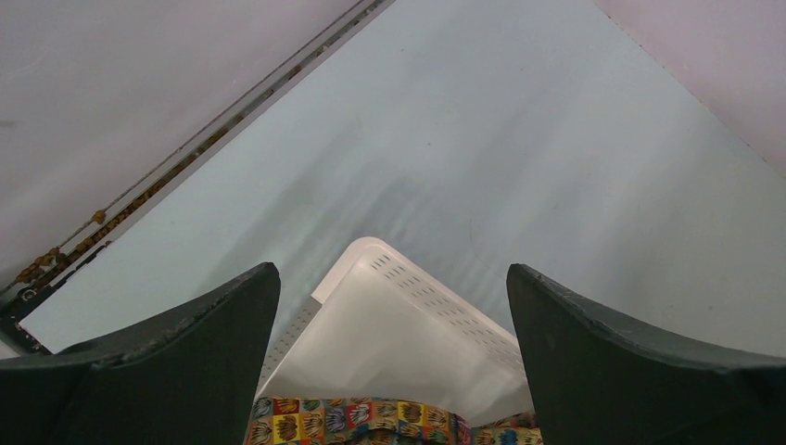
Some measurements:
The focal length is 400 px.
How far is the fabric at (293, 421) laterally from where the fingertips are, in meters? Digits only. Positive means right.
-0.080
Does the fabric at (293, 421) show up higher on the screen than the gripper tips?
no
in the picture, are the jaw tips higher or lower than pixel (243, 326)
higher
